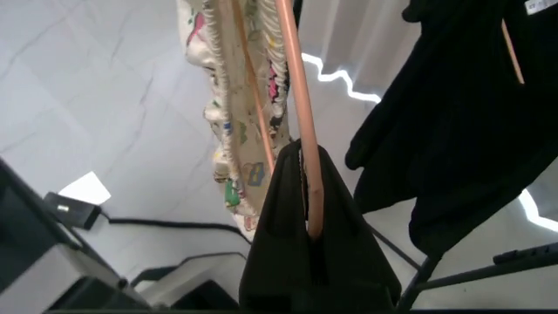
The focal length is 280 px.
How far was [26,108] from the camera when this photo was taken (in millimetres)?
1280

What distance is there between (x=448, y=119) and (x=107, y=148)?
1.289 m

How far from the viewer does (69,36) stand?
4.893 feet

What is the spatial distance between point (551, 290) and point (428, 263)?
1.586ft

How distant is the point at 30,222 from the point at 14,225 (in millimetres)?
17

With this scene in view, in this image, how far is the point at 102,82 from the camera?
139.1 centimetres

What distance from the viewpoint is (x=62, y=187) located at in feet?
3.721

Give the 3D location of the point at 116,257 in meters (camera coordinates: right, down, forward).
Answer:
(-0.599, 0.373, 1.033)

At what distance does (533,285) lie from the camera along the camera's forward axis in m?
1.082

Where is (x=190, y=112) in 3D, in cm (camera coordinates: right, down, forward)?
(-42.8, -22.3, 138.3)

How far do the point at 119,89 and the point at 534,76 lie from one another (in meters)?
1.541

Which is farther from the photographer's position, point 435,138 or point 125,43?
point 125,43

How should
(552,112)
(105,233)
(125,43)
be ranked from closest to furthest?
(552,112), (105,233), (125,43)

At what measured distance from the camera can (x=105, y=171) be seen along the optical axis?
1183mm

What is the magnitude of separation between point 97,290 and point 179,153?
1.017 m

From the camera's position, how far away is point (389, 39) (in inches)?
46.78

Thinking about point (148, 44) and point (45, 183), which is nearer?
point (45, 183)

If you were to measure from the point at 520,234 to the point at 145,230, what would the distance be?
1.516m

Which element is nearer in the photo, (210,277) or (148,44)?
(210,277)

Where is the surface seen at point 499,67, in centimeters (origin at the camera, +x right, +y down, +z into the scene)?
(29.9, -12.1, 37.4)

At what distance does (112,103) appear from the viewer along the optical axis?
1343 millimetres

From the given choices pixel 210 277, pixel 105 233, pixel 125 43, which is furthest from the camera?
pixel 125 43

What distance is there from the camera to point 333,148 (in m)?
1.334
